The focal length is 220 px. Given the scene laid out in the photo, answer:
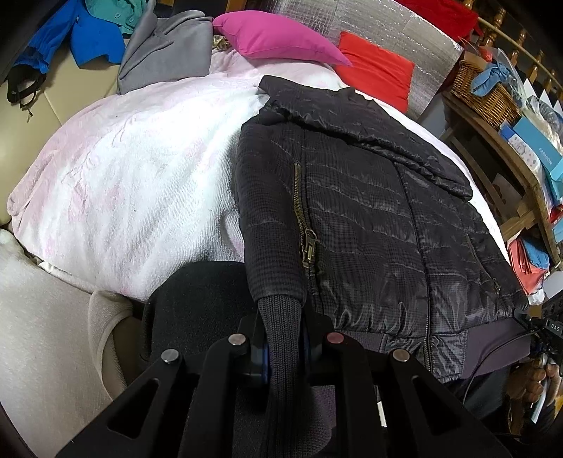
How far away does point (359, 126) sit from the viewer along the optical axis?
294 mm

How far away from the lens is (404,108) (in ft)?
2.331

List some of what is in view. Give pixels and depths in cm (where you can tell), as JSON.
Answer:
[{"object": "white blanket", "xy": [134, 183], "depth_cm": 20.5}, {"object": "grey garment", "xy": [165, 53]}, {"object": "pink pillow", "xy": [278, 39]}, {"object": "black quilted jacket", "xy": [369, 226], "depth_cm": 20.4}]

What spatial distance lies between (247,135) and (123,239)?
17.4cm

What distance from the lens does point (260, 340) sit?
8.0cm

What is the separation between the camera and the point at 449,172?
0.325m

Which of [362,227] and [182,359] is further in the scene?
[362,227]

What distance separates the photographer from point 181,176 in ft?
0.718

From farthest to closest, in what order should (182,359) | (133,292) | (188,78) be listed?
1. (188,78)
2. (133,292)
3. (182,359)

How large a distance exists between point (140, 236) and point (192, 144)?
14.3cm

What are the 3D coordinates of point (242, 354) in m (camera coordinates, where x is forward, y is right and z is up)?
(0.073, -0.015, -0.043)

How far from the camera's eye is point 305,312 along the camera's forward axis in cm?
9.2

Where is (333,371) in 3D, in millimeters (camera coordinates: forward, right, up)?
(64, 18, -45)

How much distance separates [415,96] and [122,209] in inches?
49.70

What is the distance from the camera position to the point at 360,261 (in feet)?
0.570

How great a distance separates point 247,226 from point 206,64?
0.592m

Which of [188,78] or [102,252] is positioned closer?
[102,252]

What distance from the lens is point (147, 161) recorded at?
0.222 metres
